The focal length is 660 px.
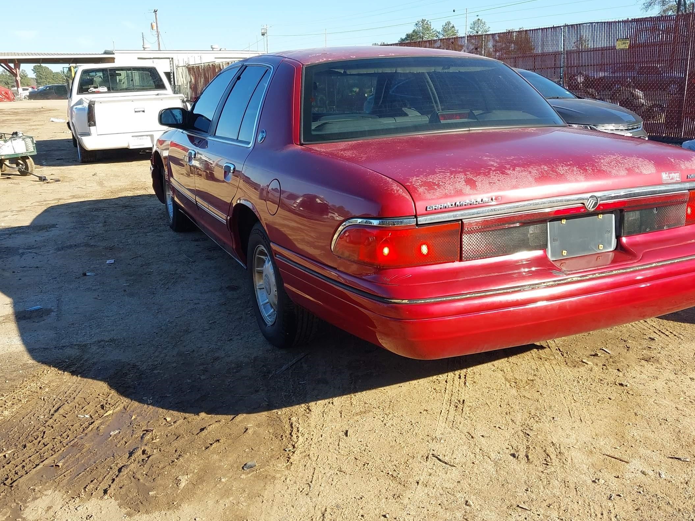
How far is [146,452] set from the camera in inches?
115

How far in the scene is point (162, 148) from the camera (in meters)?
6.51

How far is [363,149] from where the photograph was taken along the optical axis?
3101mm

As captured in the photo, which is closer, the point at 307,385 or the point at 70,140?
the point at 307,385

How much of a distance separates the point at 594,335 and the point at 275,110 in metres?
2.26

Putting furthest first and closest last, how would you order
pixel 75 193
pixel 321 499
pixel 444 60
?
pixel 75 193, pixel 444 60, pixel 321 499

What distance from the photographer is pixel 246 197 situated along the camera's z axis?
3.80 m

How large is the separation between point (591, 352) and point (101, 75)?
12.3 metres

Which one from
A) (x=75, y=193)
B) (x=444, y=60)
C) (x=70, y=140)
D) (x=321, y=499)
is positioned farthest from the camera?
(x=70, y=140)

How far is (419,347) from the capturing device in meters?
2.67

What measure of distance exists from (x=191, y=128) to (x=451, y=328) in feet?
10.9

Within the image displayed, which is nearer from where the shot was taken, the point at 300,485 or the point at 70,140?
the point at 300,485

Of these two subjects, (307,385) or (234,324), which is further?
(234,324)

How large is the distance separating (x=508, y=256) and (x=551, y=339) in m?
0.47

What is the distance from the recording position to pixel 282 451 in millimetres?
2866

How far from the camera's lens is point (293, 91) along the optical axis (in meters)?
3.60

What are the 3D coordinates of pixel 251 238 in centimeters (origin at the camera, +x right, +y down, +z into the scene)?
(-56, -13, 388)

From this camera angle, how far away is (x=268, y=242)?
3567 millimetres

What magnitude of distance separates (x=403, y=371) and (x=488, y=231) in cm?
115

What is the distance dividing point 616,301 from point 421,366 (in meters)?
1.13

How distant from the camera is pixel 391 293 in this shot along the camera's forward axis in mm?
2616

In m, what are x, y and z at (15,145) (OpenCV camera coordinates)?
(-5.37, -1.86, 10.70)

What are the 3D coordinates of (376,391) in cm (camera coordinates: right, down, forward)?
(15, 67, 334)
